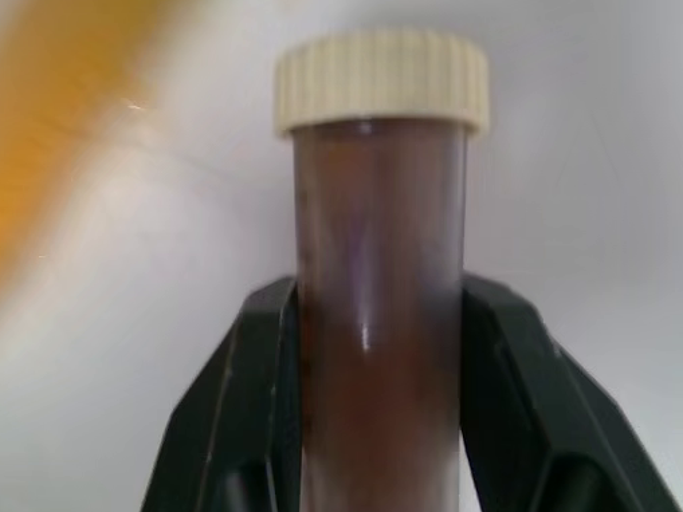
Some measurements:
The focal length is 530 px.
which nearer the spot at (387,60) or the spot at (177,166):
the spot at (387,60)
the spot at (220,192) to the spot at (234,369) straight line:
5.8 cm
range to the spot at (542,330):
7.1 cm
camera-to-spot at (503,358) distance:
6.9 cm
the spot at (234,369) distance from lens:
6.6 cm
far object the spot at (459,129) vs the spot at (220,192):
the spot at (220,192)
